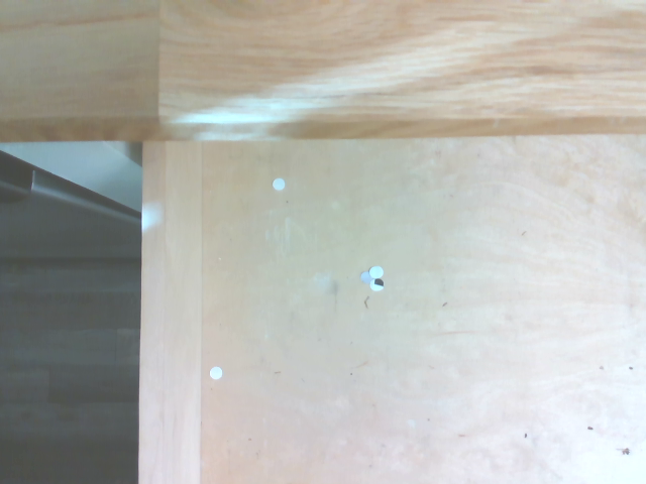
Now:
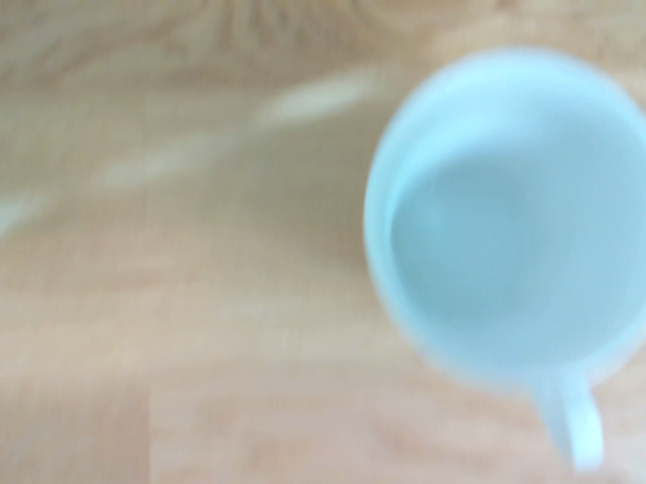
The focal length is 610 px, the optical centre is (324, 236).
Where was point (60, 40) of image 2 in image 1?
out of view
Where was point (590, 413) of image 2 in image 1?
out of view
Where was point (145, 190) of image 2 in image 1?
out of view
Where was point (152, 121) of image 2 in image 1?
out of view
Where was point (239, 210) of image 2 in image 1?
out of view
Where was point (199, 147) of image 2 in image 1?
out of view
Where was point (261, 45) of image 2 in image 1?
out of view
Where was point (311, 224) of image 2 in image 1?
out of view
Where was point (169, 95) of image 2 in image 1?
out of view
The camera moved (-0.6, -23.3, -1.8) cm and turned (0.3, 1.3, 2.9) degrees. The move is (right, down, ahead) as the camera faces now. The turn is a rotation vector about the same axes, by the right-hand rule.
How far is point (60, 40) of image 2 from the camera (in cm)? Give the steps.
In image 1: out of view, so can't triangulate
Depth by eye ≈ 24.3 cm
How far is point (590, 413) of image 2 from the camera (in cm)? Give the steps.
In image 1: out of view, so can't triangulate
Depth by eye ≈ 23.2 cm
